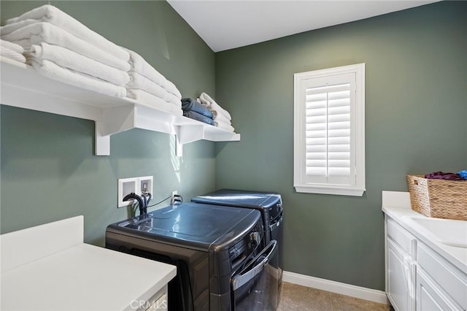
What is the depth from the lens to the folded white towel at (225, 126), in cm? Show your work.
Edge pixels: (214, 122), (234, 129)
True size across the line of sight ≈ 20.4 cm
Apparent size = √((234 - 214)² + (129 - 122)²) = 21 px
Focal length ≈ 200 px
Depth = focal length · true size / apparent size = 200 · 20.4 / 21 = 194.3 cm
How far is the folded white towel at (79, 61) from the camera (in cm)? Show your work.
Edge pixels: (31, 47), (129, 79)
True size across the line of sight ≈ 35.4 cm
Apparent size = √((129 - 31)² + (79 - 47)²) = 103 px
Depth = focal length · true size / apparent size = 200 · 35.4 / 103 = 68.7 cm
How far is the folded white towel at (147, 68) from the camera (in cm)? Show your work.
Edge pixels: (125, 49), (167, 86)
True size across the line of sight ≈ 27.6 cm
Apparent size = √((167 - 125)² + (86 - 49)²) = 56 px
Depth = focal length · true size / apparent size = 200 · 27.6 / 56 = 98.6 cm
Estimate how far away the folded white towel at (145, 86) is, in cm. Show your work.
Edge pixels: (129, 80), (168, 94)
True size across the line of sight ≈ 20.3 cm
Apparent size = √((168 - 129)² + (94 - 80)²) = 41 px
Depth = focal length · true size / apparent size = 200 · 20.3 / 41 = 99.0 cm
